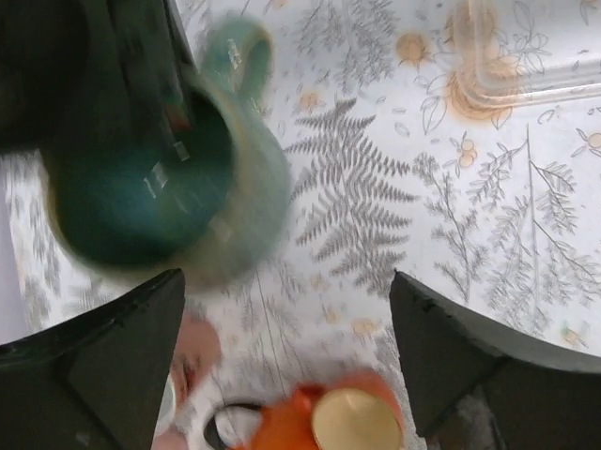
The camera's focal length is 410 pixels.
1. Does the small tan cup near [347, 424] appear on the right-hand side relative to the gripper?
Yes.
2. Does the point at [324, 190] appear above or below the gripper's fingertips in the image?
Above.
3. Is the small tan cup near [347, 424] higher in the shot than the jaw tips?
No.
